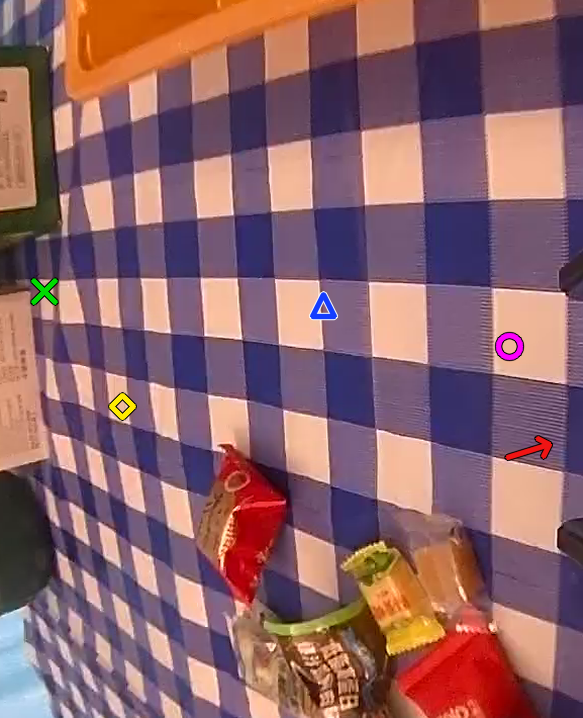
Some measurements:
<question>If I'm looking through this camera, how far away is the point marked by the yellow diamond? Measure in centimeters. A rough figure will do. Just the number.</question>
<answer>44</answer>
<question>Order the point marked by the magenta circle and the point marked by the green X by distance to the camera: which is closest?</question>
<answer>point marked by the magenta circle</answer>
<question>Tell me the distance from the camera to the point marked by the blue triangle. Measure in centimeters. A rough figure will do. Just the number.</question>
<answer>30</answer>
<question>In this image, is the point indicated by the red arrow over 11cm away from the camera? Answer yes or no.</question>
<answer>yes</answer>
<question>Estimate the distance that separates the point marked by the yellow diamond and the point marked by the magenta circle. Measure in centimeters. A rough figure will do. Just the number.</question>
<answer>27</answer>
